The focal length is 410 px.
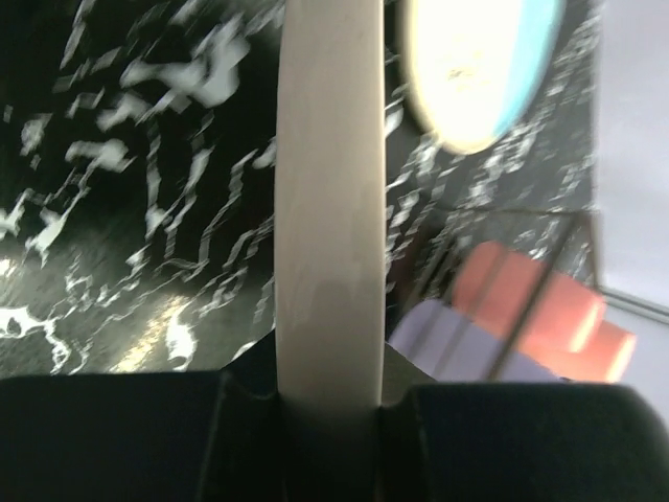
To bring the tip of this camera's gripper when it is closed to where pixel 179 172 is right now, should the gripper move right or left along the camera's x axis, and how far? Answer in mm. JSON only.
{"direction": "left", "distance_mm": 71}

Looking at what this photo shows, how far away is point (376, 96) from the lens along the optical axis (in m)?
0.06

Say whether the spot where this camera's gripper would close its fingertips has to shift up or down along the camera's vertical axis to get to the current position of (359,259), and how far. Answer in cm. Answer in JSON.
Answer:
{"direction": "up", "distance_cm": 1.9}

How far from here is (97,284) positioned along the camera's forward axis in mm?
180

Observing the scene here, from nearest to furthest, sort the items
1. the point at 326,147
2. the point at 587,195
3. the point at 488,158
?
the point at 326,147
the point at 488,158
the point at 587,195

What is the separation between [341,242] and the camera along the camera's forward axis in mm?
61

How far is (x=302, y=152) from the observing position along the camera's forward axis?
61mm

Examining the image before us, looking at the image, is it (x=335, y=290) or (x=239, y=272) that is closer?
(x=335, y=290)

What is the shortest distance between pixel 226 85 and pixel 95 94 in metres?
0.06

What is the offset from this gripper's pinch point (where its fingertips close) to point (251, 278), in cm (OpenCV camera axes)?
(-4.8, -0.5, 9.0)

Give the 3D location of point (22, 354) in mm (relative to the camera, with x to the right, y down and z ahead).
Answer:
(-131, 41, 168)

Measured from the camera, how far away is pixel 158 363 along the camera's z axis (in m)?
0.08

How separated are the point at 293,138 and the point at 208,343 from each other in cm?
7.7

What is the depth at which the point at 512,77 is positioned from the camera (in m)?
0.36

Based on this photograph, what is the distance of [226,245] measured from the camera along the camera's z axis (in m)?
0.22

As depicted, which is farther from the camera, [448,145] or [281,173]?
[448,145]

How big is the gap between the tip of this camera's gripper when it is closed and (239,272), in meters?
0.10

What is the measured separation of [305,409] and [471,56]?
319mm

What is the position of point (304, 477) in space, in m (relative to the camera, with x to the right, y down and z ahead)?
(-0.005, 0.036, 0.065)

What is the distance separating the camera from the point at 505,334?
0.36m

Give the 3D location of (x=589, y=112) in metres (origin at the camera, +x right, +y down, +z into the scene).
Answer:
(0.346, -0.195, 0.551)

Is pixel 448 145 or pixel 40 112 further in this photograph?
pixel 448 145

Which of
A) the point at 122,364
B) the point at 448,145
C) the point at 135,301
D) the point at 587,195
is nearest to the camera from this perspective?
the point at 122,364

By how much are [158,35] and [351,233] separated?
155 millimetres

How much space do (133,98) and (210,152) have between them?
4.1 cm

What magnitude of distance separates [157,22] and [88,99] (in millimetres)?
42

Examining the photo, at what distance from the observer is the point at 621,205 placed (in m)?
0.69
